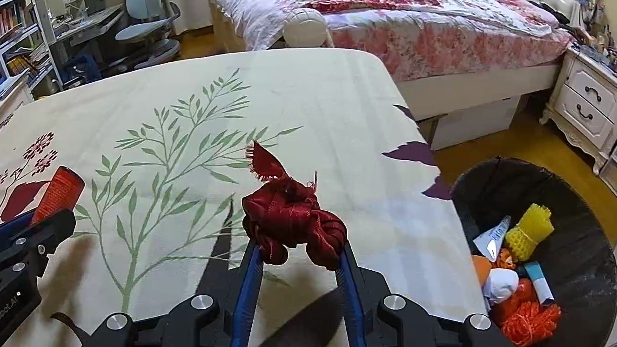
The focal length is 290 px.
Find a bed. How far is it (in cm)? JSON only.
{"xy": [389, 4], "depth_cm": 63.8}
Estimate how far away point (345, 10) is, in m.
0.610
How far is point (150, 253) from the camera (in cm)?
15.6
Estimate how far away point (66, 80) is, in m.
1.384
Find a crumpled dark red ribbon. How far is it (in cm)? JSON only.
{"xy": [294, 222], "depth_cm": 11.2}
